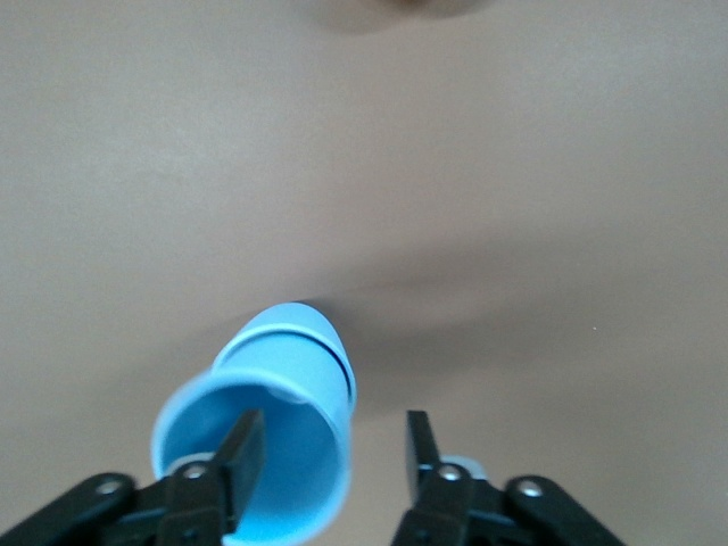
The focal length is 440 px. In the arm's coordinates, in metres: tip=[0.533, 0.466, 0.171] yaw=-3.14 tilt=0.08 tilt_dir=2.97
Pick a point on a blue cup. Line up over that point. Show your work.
Blue cup: pixel (284, 366)
Spot straight below the gripper: (336, 415)
Error right in the image ≈ -0.022 m
Error up in the image ≈ 0.018 m
Image right, in the arm's axes = (cos(yaw), sin(yaw)) = (cos(-3.14), sin(-3.14)) = (-1.000, -0.002)
Image up, in the arm's axes = (-sin(yaw), cos(yaw)) = (0.002, -1.000)
Move = error right × image right + error up × image up = -0.022 × (-1.000, -0.002) + 0.018 × (0.002, -1.000) = (0.022, -0.018) m
Target = tip + move = (0.533, 0.466) + (0.022, -0.018) = (0.555, 0.448) m
Distance to move = √(0.022² + (-0.018)²) = 0.028 m
Lined up before the move (within 0.02 m)? 0.028 ≥ 0.02, so no
